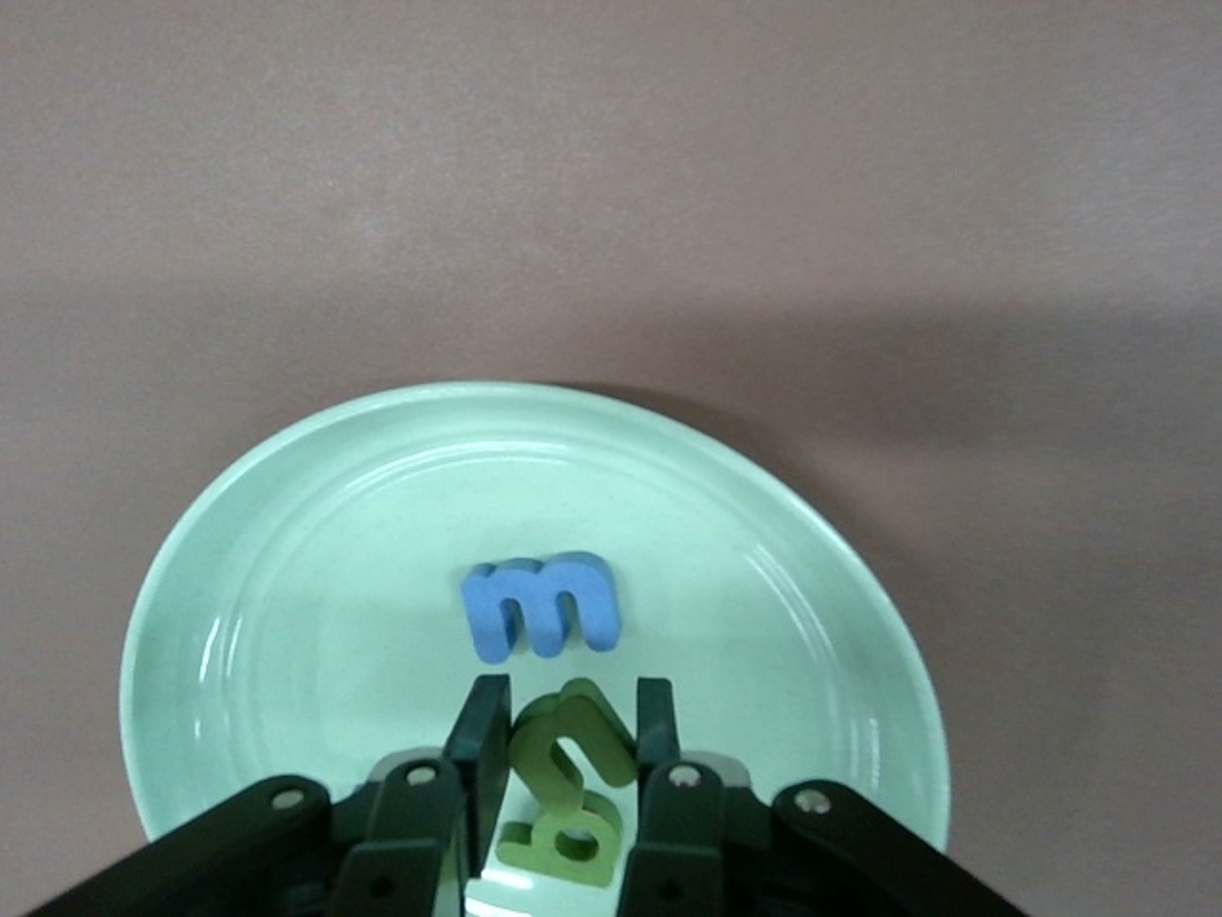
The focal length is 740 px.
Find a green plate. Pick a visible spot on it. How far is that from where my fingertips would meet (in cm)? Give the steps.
Where the fingertips would meet: at (570, 746), depth ≈ 16.4 cm
Green plate: at (298, 639), depth ≈ 19.8 cm
Ahead = object depth − fingertip depth = 19.8 − 16.4 = 3.4 cm
Right of the fingertips ≈ -7.5 cm
Down from the fingertips ≈ -1.6 cm
Straight-line distance = √(ahead² + right² + down²) = √(3.4² + (-7.5)² + (-1.6)²) = 8.4 cm
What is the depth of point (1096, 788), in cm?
18.6
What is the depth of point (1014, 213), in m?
0.16
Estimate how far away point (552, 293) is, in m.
0.17
